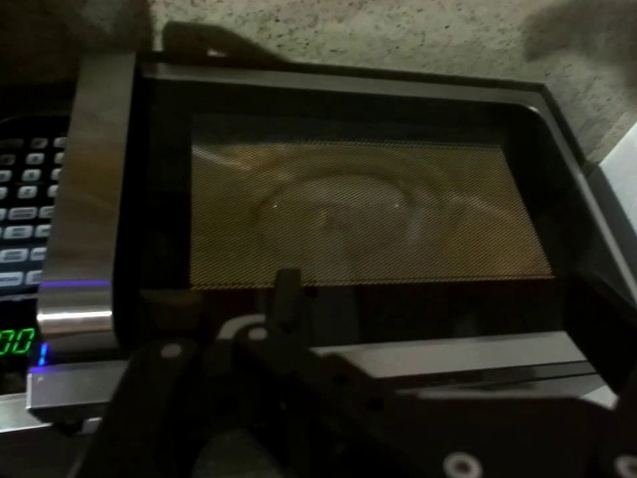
Identify whichever of pixel (x=447, y=404) and the metal handle at (x=83, y=199) lies farther from the camera. Answer in a sentence. -> The metal handle at (x=83, y=199) sits farther back.
Report the point-to-point distance between the metal handle at (x=83, y=199) and pixel (x=55, y=111). Answer in a sentence. -> I'd say 6.5 inches.
Pixel (x=363, y=55) is how far from the camera? Answer in a sentence. -> I'd say 16.9 inches.
Which is nearer to us in this shot, pixel (x=291, y=311) or pixel (x=383, y=32)? Answer in a sentence. -> I'd say pixel (x=291, y=311).
What depth would a depth sensor at the camera report for pixel (x=109, y=176)? Tell me briefly. -> Roughly 10.7 inches from the viewpoint.
For this image, determine the depth of pixel (x=96, y=330). Tell me briefly. -> Somewhere near 9.3 inches.
Tell me the distance between the camera and pixel (x=55, y=111). Tell me briefly. -> Estimated at 15.2 inches.
